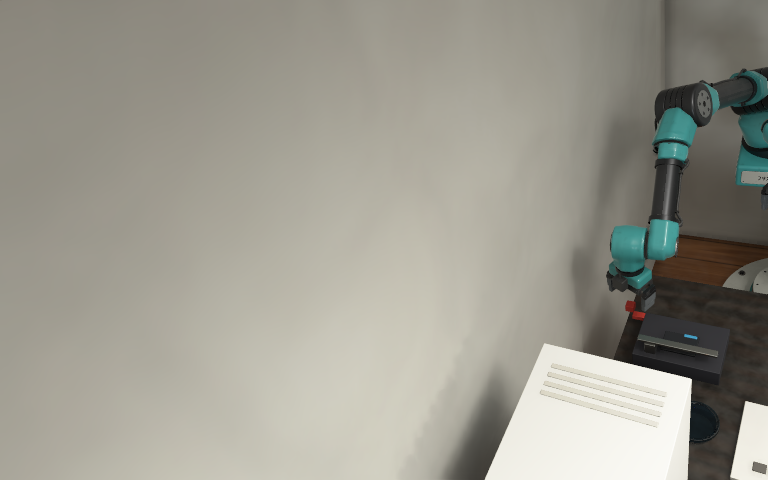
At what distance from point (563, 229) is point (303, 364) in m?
1.025

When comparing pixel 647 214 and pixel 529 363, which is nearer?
pixel 529 363

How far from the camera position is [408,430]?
3.600 feet

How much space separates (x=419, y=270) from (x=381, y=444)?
284mm

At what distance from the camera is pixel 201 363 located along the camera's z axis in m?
0.677

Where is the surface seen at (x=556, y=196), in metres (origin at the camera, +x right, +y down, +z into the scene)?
(0.421, -0.106, 1.572)

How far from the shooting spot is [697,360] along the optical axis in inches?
61.53

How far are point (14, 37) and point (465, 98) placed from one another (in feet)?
2.449

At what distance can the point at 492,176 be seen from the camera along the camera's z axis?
1.233 m

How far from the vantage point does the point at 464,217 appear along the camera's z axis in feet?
3.795

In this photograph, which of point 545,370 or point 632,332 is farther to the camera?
point 632,332

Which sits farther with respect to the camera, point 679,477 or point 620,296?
point 620,296

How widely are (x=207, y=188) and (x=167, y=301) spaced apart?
118 mm

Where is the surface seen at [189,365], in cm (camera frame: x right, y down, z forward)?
(-20.0, 12.9, 66.3)

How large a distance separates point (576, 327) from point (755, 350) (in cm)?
47.0

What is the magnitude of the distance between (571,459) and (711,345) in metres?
0.734

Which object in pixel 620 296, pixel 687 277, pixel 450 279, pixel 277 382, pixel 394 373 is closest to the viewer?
pixel 277 382

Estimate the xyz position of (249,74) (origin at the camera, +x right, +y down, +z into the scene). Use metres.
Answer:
(-0.140, -0.173, 0.673)

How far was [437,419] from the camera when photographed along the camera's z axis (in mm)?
1189

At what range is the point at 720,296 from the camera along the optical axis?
5.687 feet

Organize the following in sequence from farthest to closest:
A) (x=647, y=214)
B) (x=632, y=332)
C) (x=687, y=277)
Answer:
(x=687, y=277) > (x=647, y=214) > (x=632, y=332)

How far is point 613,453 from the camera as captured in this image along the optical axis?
1038 millimetres

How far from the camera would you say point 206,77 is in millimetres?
626
